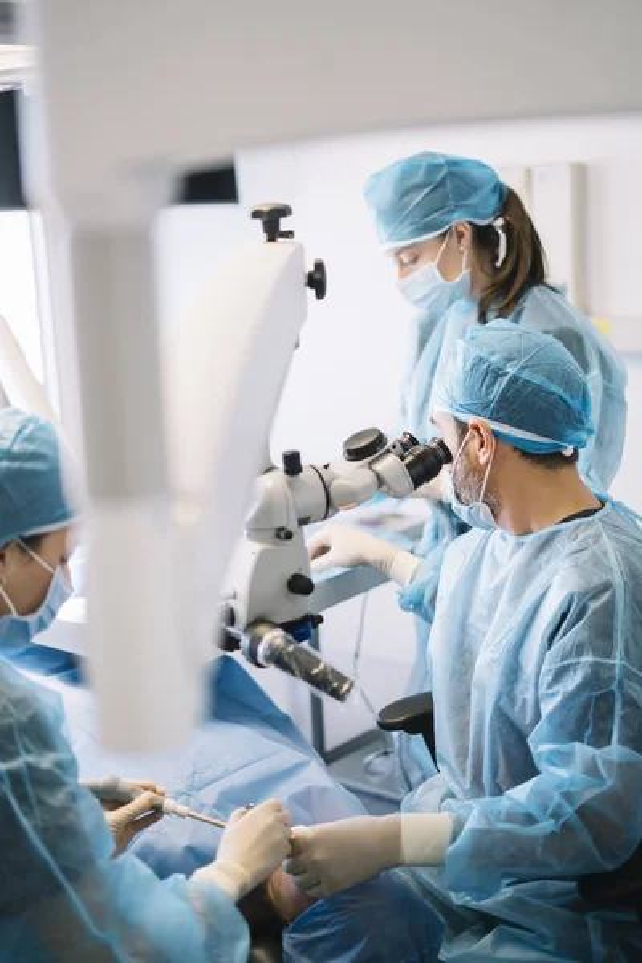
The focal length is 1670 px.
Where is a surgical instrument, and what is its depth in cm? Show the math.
Pixel: (132, 793)
Opposite edges: (81, 780), (227, 824)
Span in the image = √((227 − 81)² + (824 − 780)²) = 152 px
Real span ≈ 21.6 cm
Depth = focal length × real span ÷ span in the image = 1670 × 21.6 ÷ 152 = 237.3 cm
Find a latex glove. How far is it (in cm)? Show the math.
Pixel: (365, 849)
Opposite edges: (284, 867), (451, 828)
Span in the image = √((451 − 284)² + (867 − 828)²) = 171 px
Real span ≈ 22.7 cm
Depth = focal length × real span ÷ span in the image = 1670 × 22.7 ÷ 171 = 221.7 cm
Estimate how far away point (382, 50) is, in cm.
109.4
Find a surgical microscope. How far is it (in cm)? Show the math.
Pixel: (300, 504)
Opposite edges: (276, 663), (286, 206)
Span in the image = √((286 − 276)² + (663 − 206)²) = 457 px
Real span ≈ 61.2 cm
Depth = focal length × real span ÷ span in the image = 1670 × 61.2 ÷ 457 = 223.6 cm
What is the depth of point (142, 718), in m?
1.157
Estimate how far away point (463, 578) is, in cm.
248.8
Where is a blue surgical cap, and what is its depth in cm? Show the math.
Pixel: (519, 387)
Opposite edges: (456, 353), (591, 427)
Span in the image = √((591 − 456)² + (427 − 353)²) = 154 px
Real span ≈ 21.1 cm
Depth = focal length × real span ÷ span in the image = 1670 × 21.1 ÷ 154 = 228.8 cm
